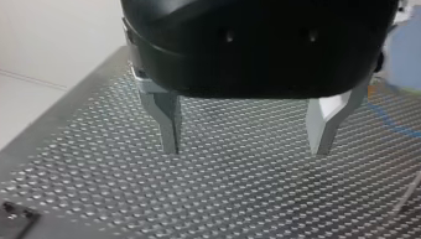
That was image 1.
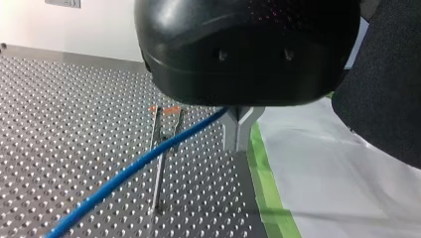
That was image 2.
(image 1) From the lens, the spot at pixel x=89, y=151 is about 0.613 m away.
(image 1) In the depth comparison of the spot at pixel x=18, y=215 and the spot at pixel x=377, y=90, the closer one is the spot at pixel x=18, y=215.
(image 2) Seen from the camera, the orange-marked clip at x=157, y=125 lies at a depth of 0.333 m.
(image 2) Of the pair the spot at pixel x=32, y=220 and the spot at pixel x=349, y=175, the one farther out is the spot at pixel x=349, y=175.
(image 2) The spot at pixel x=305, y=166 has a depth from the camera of 0.575 m.
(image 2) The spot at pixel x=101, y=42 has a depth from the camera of 1.158 m.
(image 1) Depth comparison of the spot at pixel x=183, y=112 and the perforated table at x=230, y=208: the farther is the spot at pixel x=183, y=112.
